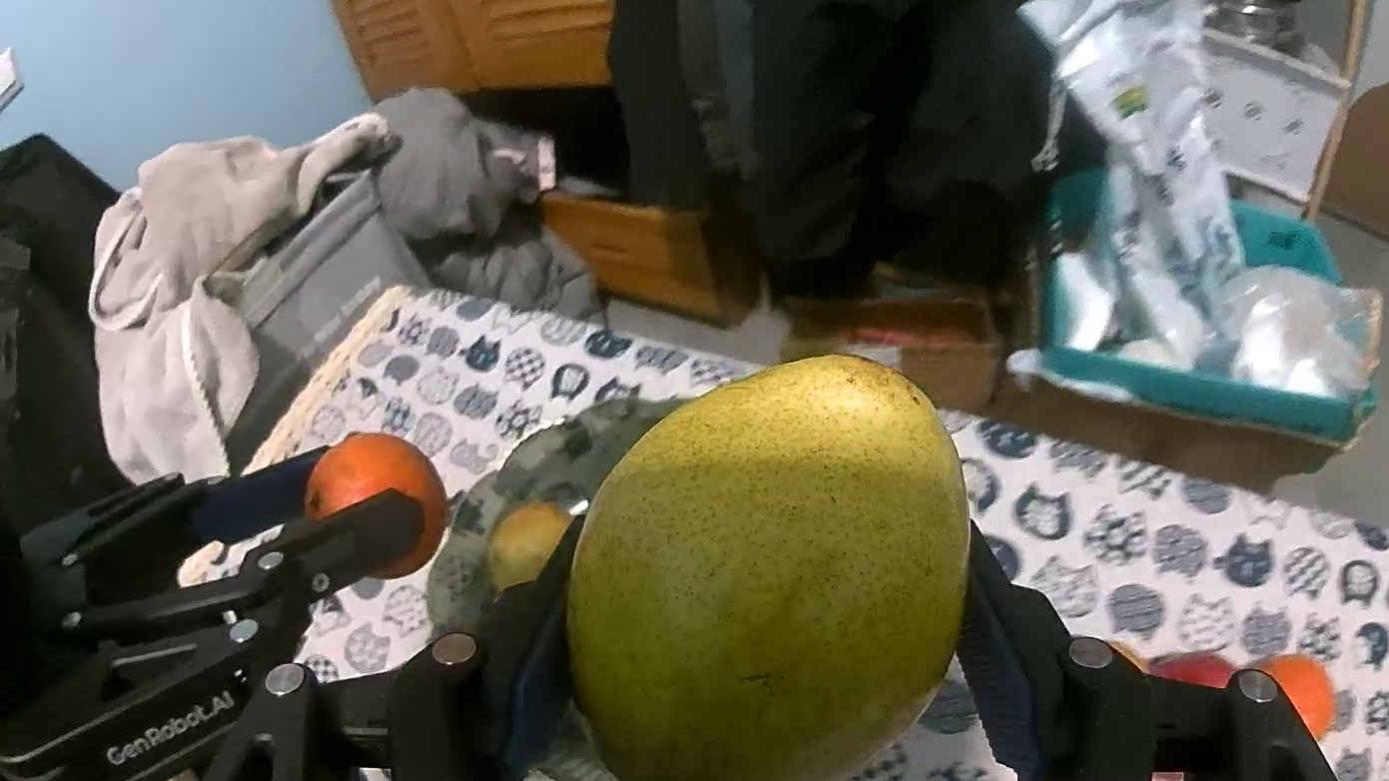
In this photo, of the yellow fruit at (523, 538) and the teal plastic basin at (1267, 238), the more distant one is the teal plastic basin.
